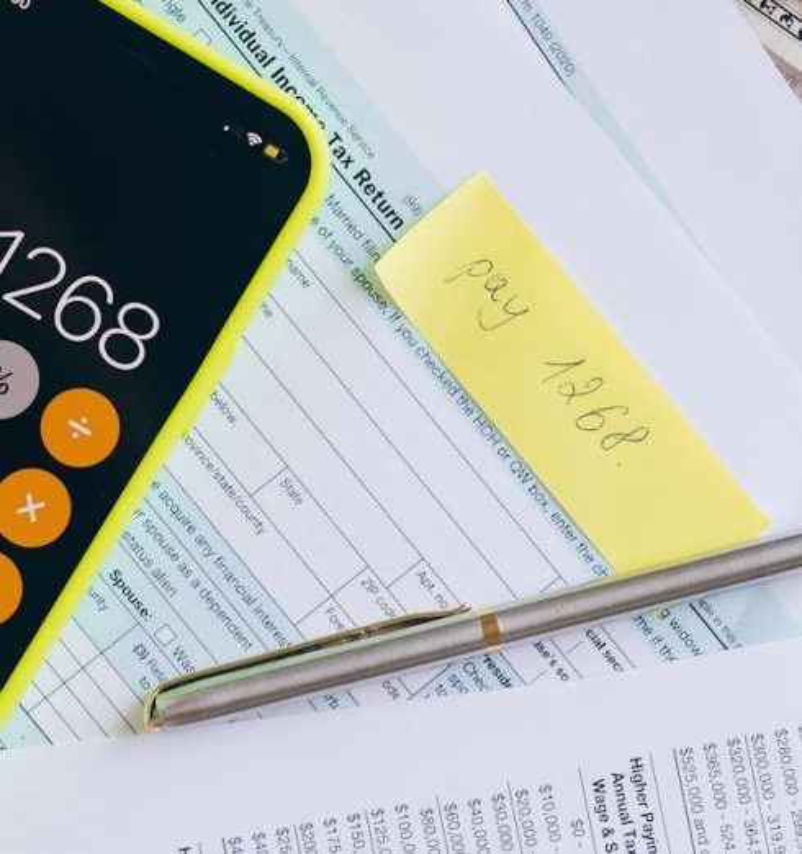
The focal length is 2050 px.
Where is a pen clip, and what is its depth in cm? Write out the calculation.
Location: (293, 651)
Edge pixels: (146, 701), (470, 606)
Apparent span = √((470 − 146)² + (701 − 606)²) = 338 px
Real span ≈ 5.5 cm
Distance from the camera = focal length × real span / apparent span = 2050 × 5.5 / 338 = 33.4 cm
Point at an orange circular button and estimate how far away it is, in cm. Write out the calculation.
Location: (81, 427)
Edge pixels: (74, 388), (85, 467)
Apparent span = √((85 − 74)² + (467 − 388)²) = 80 px
Real span ≈ 1.2 cm
Distance from the camera = focal length × real span / apparent span = 2050 × 1.2 / 80 = 30.8 cm
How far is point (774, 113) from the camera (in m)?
0.339
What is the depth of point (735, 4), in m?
0.337
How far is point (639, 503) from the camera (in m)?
0.337
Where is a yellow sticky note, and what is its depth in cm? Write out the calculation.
Location: (563, 385)
Edge pixels: (423, 221), (707, 552)
Apparent span = √((707 − 423)² + (552 − 221)²) = 436 px
Real span ≈ 7.2 cm
Distance from the camera = focal length × real span / apparent span = 2050 × 7.2 / 436 = 33.9 cm
